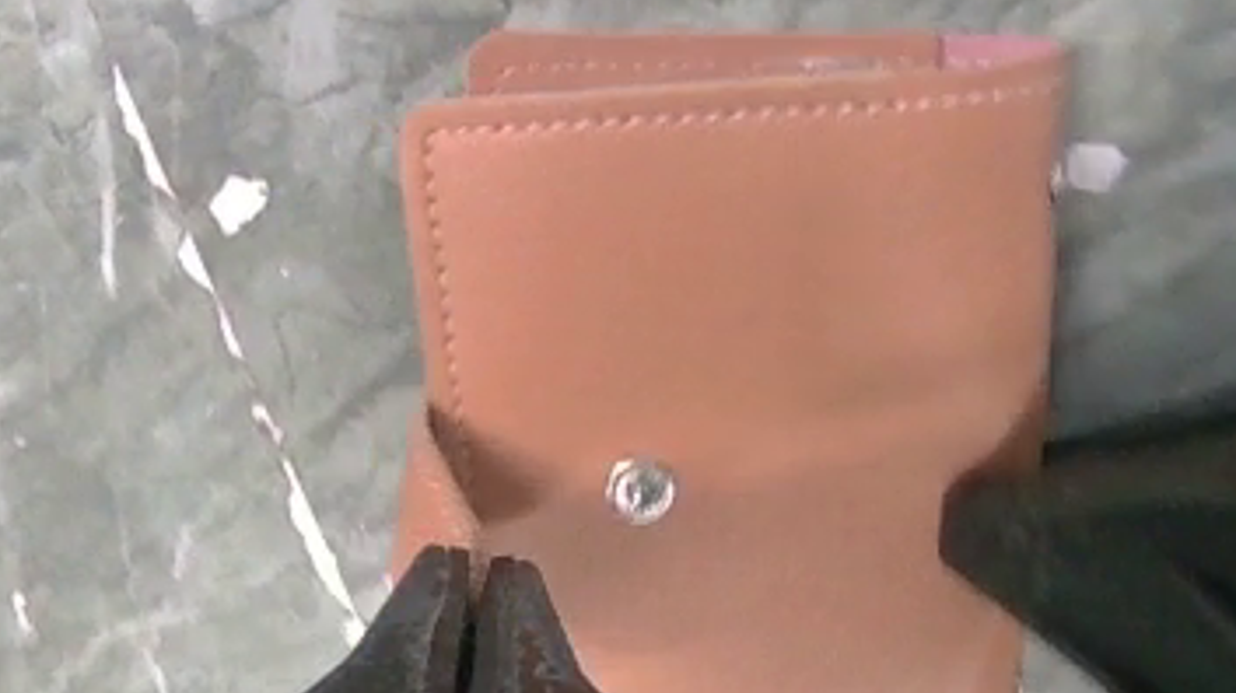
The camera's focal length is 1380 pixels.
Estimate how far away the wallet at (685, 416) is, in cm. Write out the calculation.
Physical size: about 8.0 cm
Opposite edges: (419, 414), (1042, 420)
Size in pixels = sqrt((1042 - 419)^2 + (420 - 414)^2) = 623 px
Distance = focal length * physical size / size in pixels = 1380 * 8.0 / 623 = 17.7 cm
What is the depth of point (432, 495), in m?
0.179
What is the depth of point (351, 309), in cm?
18.9
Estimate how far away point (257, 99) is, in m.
0.180
